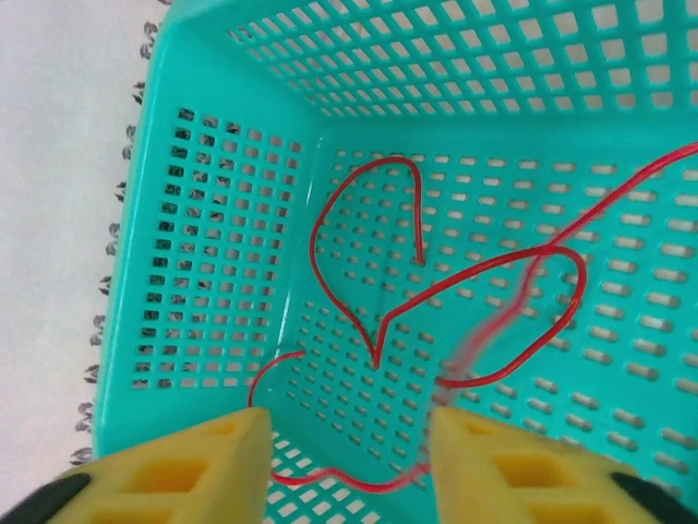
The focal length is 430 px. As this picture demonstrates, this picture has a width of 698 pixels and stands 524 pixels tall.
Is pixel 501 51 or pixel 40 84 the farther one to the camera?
pixel 40 84

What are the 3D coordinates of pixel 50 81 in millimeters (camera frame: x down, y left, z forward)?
(-97, 157, 223)

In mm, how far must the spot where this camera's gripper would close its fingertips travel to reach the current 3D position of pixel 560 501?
45

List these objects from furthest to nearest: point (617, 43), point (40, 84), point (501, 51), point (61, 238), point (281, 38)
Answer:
point (61, 238) → point (40, 84) → point (281, 38) → point (501, 51) → point (617, 43)

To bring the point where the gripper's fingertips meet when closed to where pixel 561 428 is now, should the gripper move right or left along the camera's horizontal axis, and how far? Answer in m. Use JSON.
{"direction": "right", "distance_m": 0.085}

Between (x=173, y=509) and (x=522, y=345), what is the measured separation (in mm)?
160

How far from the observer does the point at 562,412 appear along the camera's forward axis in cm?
17.1

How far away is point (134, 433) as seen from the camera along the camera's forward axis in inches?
9.77

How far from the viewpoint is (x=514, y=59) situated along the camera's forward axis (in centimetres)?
15.2

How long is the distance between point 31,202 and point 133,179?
0.186 ft

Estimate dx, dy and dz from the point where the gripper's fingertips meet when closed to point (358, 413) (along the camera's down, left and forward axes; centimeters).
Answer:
(4.7, -0.4, 14.9)

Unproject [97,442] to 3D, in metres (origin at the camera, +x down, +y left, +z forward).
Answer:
(0.101, 0.144, 0.243)

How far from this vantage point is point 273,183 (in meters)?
0.271

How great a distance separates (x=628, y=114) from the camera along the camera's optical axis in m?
0.156

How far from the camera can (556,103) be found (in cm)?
16.6

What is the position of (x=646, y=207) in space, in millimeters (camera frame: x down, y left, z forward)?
(-22, -109, 156)

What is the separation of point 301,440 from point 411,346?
97 mm

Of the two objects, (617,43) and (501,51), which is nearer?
(617,43)

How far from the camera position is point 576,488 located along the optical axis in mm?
61

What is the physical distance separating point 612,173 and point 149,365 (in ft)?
0.835

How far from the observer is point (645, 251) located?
155mm

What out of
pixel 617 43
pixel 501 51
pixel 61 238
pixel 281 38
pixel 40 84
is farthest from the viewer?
pixel 61 238

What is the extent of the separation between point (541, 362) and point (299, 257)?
0.530ft

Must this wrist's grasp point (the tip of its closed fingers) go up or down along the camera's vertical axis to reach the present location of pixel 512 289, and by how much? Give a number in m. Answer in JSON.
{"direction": "up", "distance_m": 0.025}

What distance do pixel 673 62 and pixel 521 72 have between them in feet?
0.149

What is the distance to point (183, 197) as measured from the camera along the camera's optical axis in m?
0.244

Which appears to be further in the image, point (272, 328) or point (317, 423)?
point (272, 328)
